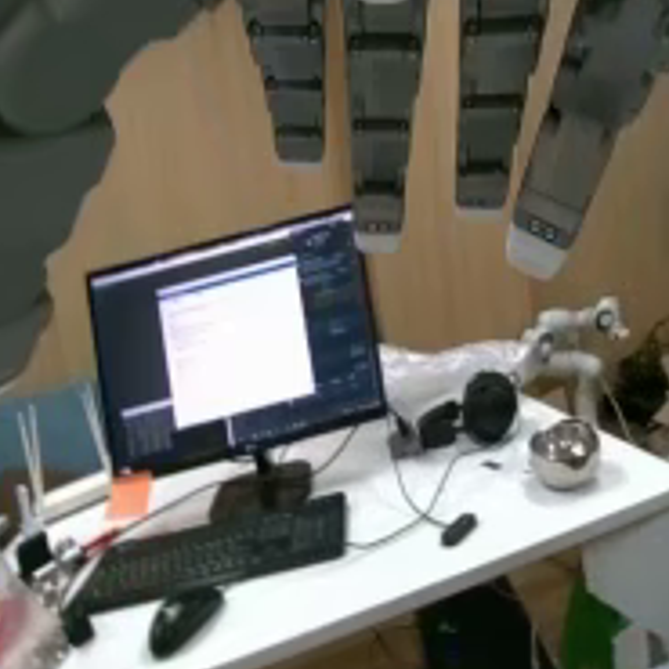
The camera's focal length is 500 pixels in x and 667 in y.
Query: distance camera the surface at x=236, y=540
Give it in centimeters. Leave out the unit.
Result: 85.0
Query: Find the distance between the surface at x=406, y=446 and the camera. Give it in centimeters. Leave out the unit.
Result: 104.7
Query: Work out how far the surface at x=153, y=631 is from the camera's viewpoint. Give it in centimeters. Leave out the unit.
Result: 66.4
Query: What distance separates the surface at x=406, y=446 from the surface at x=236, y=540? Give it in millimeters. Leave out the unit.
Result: 385
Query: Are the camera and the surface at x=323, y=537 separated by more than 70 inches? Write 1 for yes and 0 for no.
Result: 0
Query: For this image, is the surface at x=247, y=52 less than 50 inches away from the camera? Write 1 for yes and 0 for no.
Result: 0
